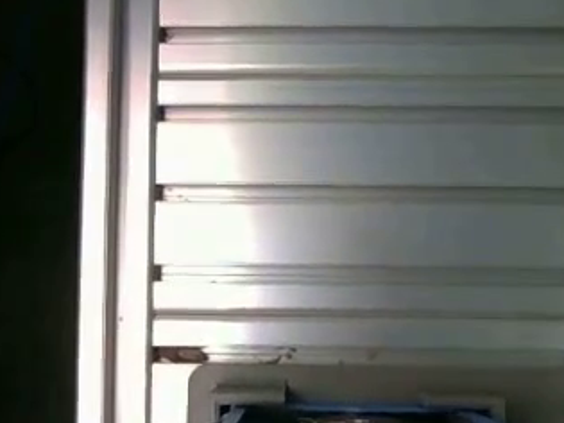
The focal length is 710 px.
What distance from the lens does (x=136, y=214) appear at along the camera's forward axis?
35.2cm

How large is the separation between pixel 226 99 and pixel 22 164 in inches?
37.26

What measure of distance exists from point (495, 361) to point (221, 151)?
0.554 ft

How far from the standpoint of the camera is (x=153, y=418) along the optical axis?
338 mm

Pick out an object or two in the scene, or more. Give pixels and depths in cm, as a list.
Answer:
- grey holder (418, 382): 33.6 cm

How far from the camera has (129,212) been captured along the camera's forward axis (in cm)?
35.2

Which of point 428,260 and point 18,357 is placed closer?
point 428,260

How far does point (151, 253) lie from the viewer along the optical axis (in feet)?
1.154

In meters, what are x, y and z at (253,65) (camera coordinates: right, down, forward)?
(-0.014, -0.072, 0.361)

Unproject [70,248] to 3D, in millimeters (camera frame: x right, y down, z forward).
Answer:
(-356, 63, 1189)

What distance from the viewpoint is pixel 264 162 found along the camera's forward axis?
1.163ft

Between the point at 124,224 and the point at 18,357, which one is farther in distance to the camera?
the point at 18,357

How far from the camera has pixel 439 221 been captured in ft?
1.144

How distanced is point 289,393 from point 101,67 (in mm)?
186

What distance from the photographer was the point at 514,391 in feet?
1.091

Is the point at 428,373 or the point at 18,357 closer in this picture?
the point at 428,373

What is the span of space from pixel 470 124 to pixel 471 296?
8.5 centimetres

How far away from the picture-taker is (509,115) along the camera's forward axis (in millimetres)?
355
